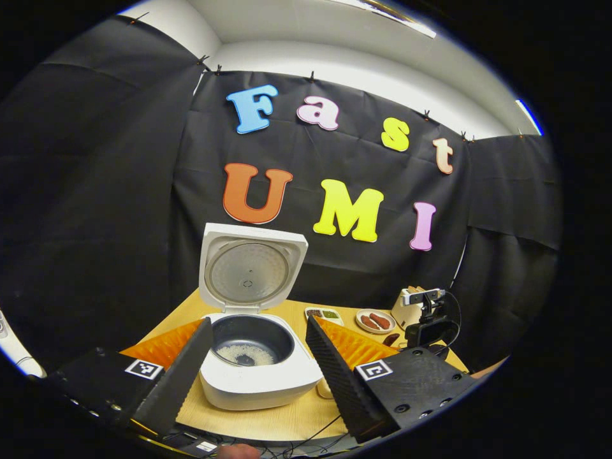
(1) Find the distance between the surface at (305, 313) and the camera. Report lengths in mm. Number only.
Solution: 808
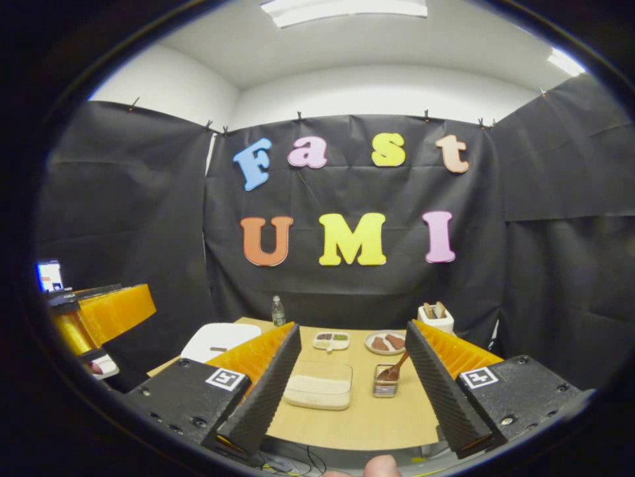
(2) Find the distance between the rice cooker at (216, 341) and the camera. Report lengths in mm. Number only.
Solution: 617
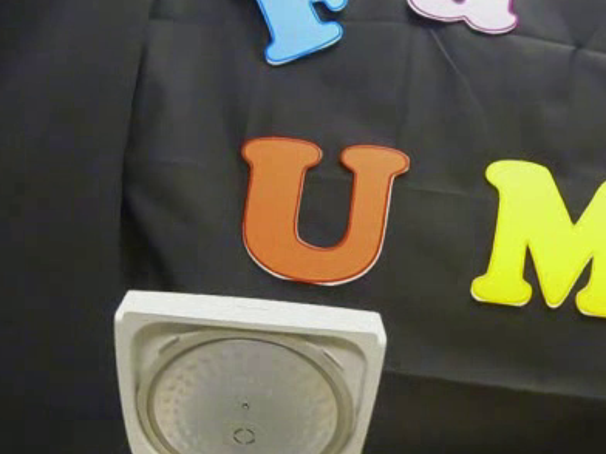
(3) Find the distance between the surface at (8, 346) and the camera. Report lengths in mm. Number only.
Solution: 809
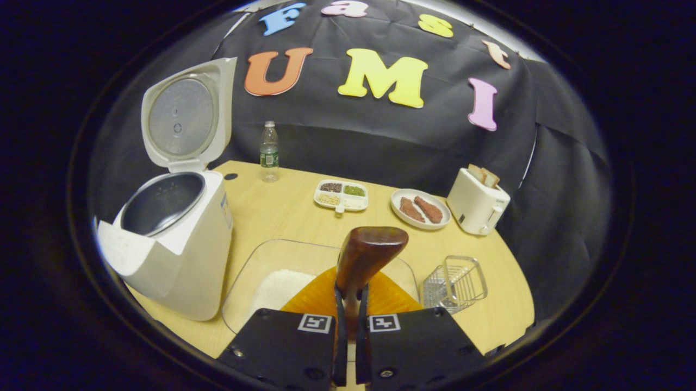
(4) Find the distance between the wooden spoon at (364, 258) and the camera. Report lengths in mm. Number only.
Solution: 79
